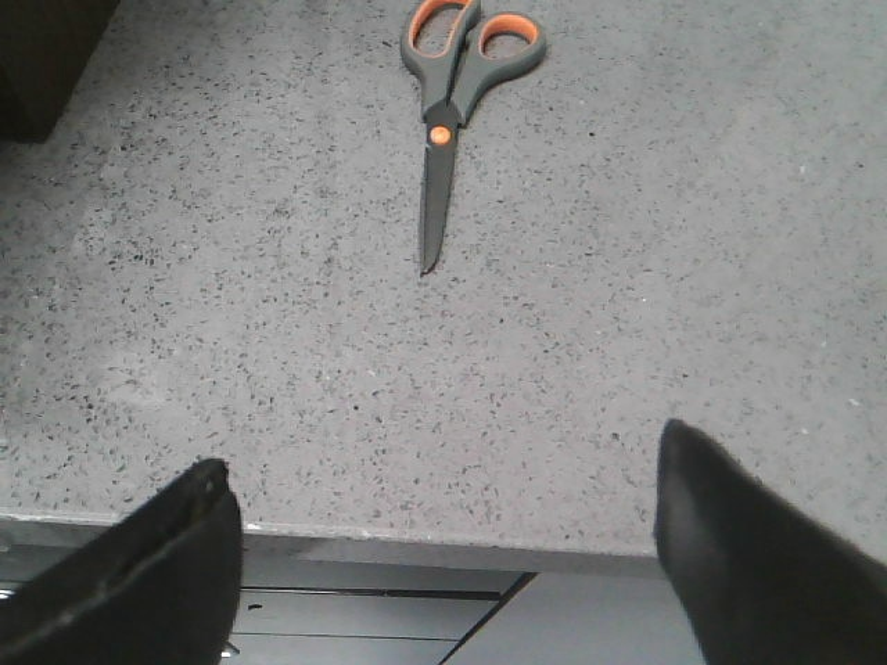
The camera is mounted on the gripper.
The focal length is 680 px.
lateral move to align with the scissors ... 0.5 centimetres to the right
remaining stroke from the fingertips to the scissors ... 29.7 centimetres
